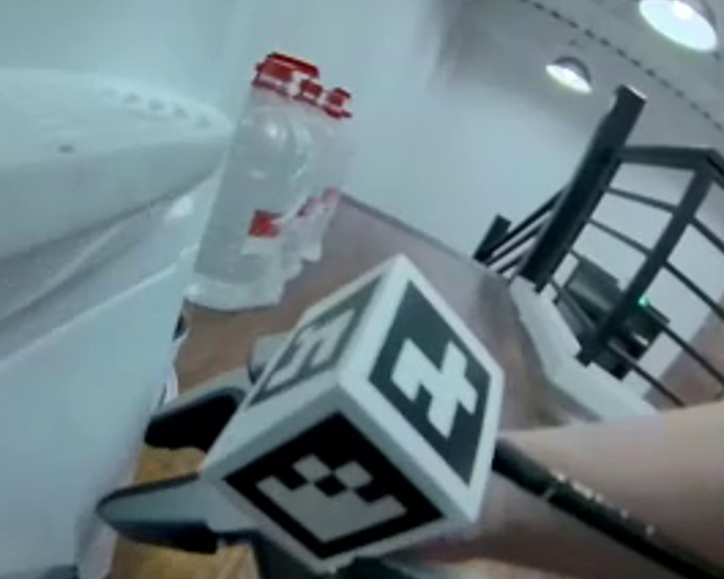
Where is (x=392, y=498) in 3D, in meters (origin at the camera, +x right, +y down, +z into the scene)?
(0.011, 0.055, 0.106)

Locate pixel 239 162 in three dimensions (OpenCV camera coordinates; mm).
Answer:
(-208, -236, 726)

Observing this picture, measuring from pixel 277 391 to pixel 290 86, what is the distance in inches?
31.13

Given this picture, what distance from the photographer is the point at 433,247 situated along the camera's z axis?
218.2 centimetres

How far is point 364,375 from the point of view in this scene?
0.337ft

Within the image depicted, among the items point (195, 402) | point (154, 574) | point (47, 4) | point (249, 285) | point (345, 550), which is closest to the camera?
point (47, 4)

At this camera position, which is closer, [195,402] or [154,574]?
[195,402]

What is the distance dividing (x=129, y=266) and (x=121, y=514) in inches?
4.76

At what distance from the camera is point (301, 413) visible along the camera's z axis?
0.325 feet

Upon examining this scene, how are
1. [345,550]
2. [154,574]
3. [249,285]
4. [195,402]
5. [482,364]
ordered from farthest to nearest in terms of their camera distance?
[249,285] → [154,574] → [195,402] → [482,364] → [345,550]

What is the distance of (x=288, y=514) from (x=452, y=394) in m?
0.061

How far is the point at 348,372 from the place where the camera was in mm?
99

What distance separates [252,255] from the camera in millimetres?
796

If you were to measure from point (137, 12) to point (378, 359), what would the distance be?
0.402ft

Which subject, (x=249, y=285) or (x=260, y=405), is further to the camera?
(x=249, y=285)

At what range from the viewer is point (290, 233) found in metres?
0.928

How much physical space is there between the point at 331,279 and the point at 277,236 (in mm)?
405

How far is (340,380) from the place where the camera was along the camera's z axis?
0.096 meters

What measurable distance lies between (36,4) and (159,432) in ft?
0.749

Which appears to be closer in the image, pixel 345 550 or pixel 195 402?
pixel 345 550

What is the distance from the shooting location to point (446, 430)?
116 millimetres

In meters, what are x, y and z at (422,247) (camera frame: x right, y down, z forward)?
(0.282, -0.198, 2.063)

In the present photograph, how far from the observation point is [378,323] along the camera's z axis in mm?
118
